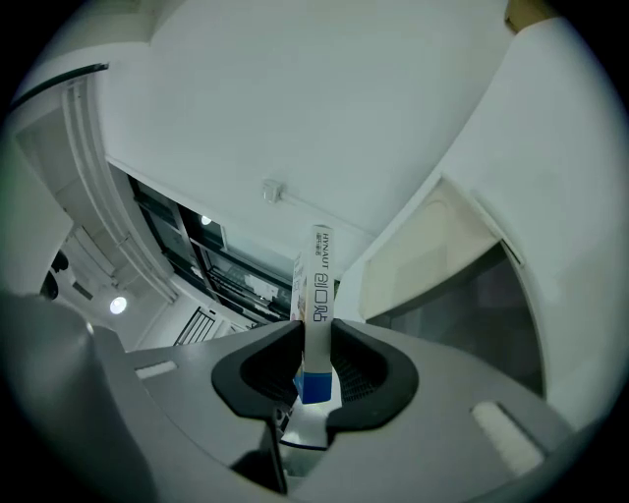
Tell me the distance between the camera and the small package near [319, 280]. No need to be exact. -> 0.11 m
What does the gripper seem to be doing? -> It seems to be holding a small, narrow box between its black fingers, perhaps to pick it up or move it.
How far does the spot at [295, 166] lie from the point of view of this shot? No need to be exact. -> 0.53 m
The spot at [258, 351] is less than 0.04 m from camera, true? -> no
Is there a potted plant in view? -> No, there is no potted plant in view.
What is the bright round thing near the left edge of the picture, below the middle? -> It is a lit ceiling light.
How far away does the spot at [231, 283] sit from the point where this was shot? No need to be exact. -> 2.10 m
